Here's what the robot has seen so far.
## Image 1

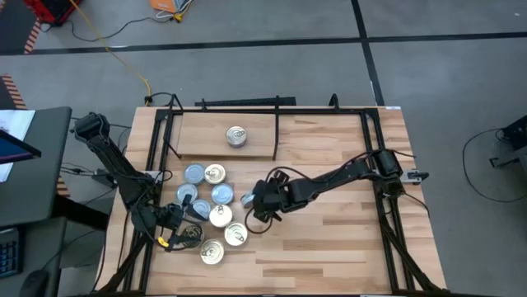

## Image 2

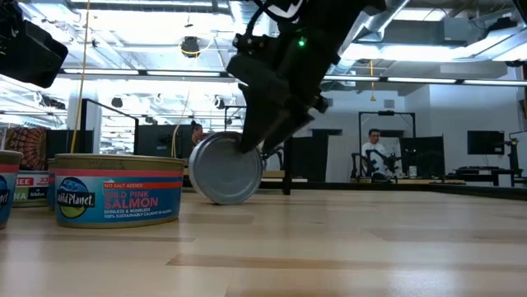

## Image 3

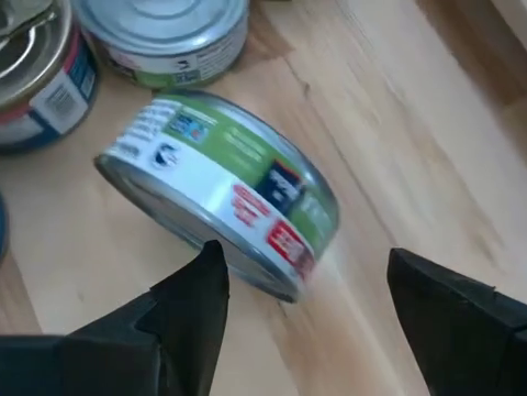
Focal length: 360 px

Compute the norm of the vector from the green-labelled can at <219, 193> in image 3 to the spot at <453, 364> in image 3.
6.6 centimeters.
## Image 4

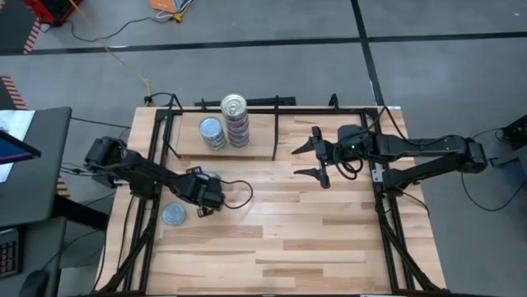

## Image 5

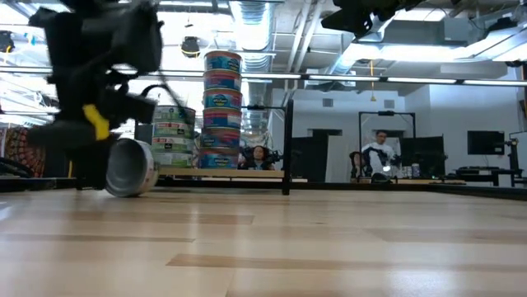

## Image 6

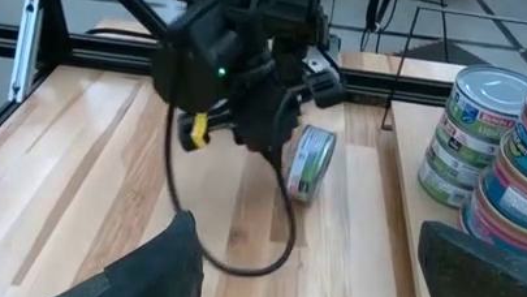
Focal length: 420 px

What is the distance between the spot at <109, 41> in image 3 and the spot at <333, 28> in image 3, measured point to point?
12.7 centimeters.
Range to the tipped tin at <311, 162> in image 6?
45.4 centimeters.
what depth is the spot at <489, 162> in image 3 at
19.6 centimeters.
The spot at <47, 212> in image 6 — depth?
45.5 centimeters.
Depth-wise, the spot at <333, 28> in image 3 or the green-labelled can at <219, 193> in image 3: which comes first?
The green-labelled can at <219, 193> in image 3.
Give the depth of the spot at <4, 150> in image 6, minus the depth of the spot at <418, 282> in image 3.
44.1 centimeters.
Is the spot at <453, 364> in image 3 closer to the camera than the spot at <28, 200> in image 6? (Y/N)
Y.
